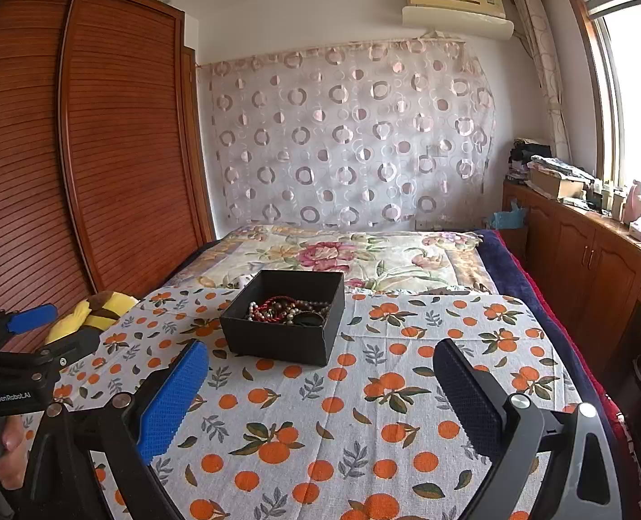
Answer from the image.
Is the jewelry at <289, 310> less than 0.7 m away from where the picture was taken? Yes
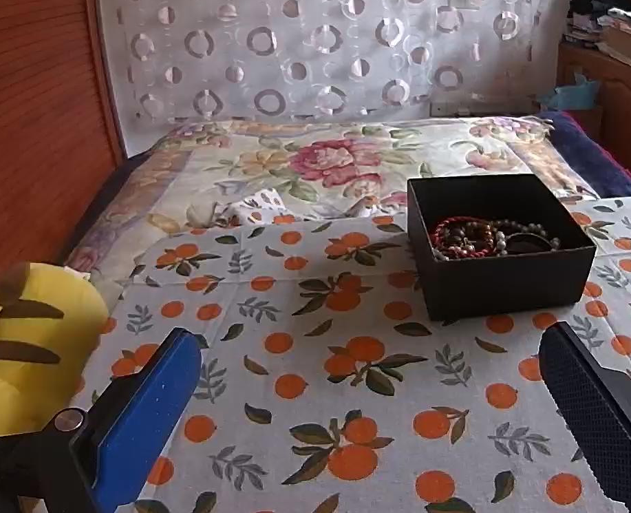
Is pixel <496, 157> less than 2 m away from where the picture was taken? Yes
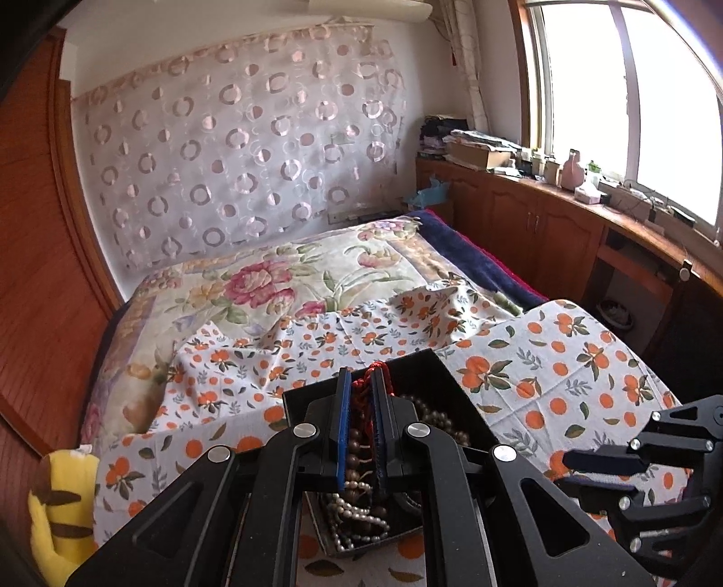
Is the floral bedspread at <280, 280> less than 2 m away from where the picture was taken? Yes
